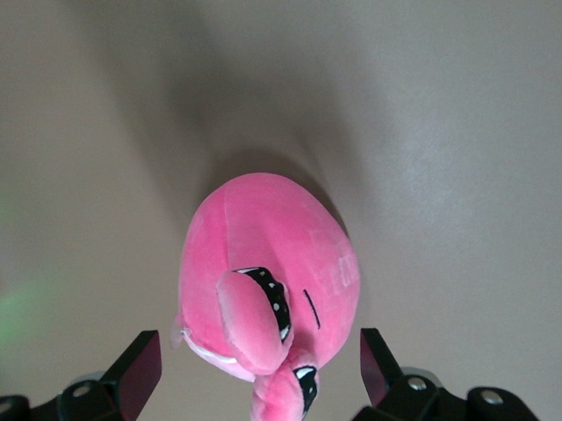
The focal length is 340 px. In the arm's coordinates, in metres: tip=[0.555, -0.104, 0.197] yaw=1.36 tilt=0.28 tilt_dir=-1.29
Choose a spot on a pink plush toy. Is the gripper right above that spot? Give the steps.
Pink plush toy: pixel (270, 272)
Spot straight below the gripper: (273, 310)
Offset right in the picture ≈ -0.011 m
Offset up in the picture ≈ 0.007 m
Picture right, in the arm's axes = (cos(yaw), sin(yaw)) = (cos(1.36), sin(1.36)) = (0.209, 0.978)
Picture up, in the arm's axes = (-sin(yaw), cos(yaw)) = (-0.978, 0.209)
Move = offset right * picture right + offset up * picture up = -0.011 * (0.209, 0.978) + 0.007 * (-0.978, 0.209) = (-0.009, -0.009) m
Target = tip + move = (0.555, -0.104) + (-0.009, -0.009) = (0.546, -0.113) m
Length of the move = sqrt((-0.009)^2 + (-0.009)^2) = 0.013 m
Lined up (within 0.02 m)? 0.013 < 0.02, so yes
